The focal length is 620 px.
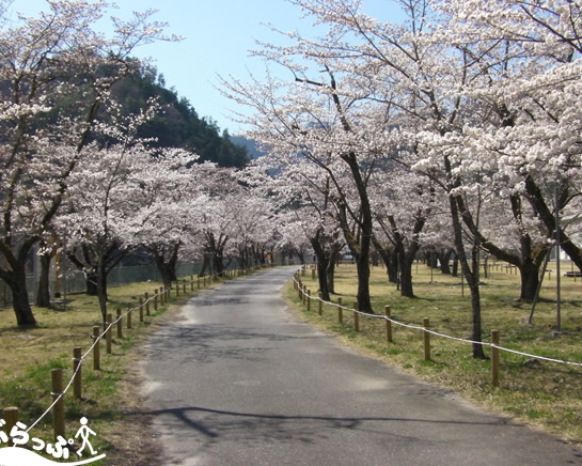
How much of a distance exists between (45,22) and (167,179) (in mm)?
12176

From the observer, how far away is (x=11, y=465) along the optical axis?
5.46 m

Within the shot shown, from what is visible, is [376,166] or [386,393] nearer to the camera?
[386,393]

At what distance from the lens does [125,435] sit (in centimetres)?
746

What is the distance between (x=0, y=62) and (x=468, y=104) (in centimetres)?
1170

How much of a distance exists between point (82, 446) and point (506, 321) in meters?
15.6

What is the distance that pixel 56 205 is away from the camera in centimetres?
1936

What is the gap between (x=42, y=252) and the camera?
20802 mm

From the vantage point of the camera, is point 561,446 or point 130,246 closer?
point 561,446

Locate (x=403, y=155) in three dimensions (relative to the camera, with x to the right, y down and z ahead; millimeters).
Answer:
(3335, -2302, 18480)

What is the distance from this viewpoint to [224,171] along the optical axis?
57.6 m

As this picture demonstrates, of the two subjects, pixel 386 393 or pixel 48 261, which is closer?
pixel 386 393

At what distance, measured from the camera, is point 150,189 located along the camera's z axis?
28.6 m

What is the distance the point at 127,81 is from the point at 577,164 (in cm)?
6828

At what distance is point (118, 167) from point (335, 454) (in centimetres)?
1371

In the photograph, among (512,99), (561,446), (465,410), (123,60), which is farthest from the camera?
(123,60)

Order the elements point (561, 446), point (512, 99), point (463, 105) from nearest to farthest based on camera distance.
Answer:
point (561, 446) < point (512, 99) < point (463, 105)

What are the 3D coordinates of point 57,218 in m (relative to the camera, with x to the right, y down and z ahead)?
(-8.40, -0.52, 22.35)

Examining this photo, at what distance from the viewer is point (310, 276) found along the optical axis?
6018cm

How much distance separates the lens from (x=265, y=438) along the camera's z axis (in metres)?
7.11

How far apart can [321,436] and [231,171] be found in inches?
2078

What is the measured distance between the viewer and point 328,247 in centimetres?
4118

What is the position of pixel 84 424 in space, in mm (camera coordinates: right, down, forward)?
(-2565, 2386, 7741)
